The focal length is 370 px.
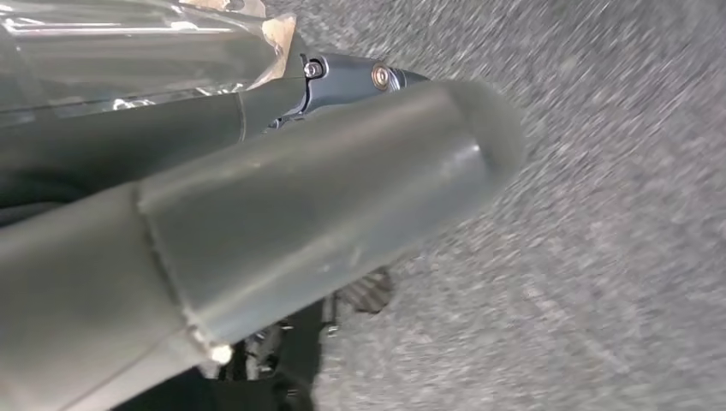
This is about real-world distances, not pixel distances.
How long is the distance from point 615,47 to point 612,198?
0.676ft

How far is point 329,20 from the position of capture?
24.50 inches

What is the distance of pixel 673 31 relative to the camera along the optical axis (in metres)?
0.47

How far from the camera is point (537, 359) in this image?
1.991 feet

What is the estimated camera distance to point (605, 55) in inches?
19.71

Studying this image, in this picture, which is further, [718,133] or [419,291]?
[419,291]

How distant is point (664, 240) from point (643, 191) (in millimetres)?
76

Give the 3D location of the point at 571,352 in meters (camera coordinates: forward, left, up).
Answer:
(0.587, -0.334, -0.230)

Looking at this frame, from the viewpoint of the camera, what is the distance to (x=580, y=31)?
1.661ft

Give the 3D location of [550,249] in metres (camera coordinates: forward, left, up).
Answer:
(0.569, -0.291, -0.063)

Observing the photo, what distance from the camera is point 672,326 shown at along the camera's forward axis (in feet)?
1.75

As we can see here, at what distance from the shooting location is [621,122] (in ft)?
1.67

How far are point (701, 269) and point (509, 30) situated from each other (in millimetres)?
429

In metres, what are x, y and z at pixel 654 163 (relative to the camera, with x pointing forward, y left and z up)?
(0.504, -0.402, 0.061)

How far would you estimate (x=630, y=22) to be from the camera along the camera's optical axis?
485 millimetres

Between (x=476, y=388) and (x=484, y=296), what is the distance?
17.5 centimetres

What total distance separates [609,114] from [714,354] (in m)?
0.37

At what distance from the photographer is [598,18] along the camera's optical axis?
0.50m

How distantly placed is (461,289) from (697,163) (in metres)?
0.37
